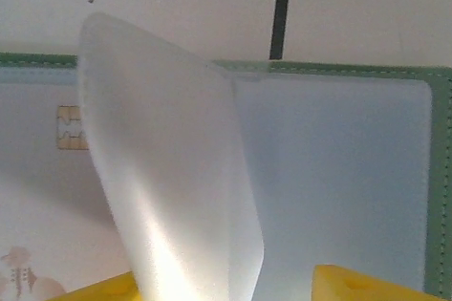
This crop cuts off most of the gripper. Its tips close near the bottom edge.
### For the card holder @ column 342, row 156, give the up-or-down offset from the gripper's boresight in the wrist image.
[A] 2.1 cm down
[B] 2.1 cm up
[B] 2.1 cm up

### Looking at the image, is the card holder situated on the gripper's left or right?
[A] left
[B] right
[B] right

### to point at the pale card how must the gripper move in left right and up down
[A] 5.9 cm left / 1.6 cm up
[B] 5.9 cm right / 1.6 cm up
[A] 5.9 cm left / 1.6 cm up

### How far past the fingertips, in the pointing direction, is the pale card?
1.3 cm.

